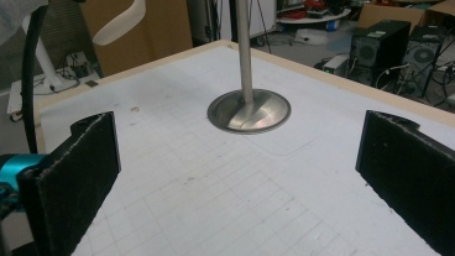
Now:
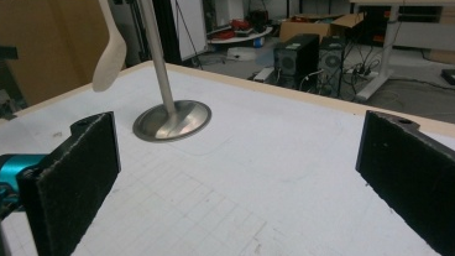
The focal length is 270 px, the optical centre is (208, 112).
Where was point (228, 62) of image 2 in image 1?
[295, 44]
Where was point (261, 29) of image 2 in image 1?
[337, 10]
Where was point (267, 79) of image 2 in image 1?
[339, 68]
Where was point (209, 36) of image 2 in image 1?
[278, 15]
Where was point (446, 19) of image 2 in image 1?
out of view
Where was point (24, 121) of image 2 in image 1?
[105, 91]
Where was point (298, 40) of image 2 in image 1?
[383, 27]
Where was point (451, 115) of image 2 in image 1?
out of view
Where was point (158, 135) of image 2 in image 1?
[232, 125]
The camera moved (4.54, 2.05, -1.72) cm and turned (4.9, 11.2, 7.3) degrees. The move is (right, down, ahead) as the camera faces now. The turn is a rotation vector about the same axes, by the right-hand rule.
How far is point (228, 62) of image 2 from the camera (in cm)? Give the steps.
Match in image 1: (295, 44)
Lens distortion: small
With the camera's turn undone = (295, 44) rotated by (-4.9, -11.2, -7.3) degrees = (231, 64)
Disparity in x = 231 - 228 = 3 px, too small to triangulate
Depth by eye ≈ 303.3 cm
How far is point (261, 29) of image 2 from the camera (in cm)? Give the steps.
Match in image 1: (337, 10)
Lens distortion: small
With the camera's turn undone = (337, 10) rotated by (-4.9, -11.2, -7.3) degrees = (263, 30)
Disparity in x = 263 - 261 = 2 px, too small to triangulate
Depth by eye ≈ 358.3 cm
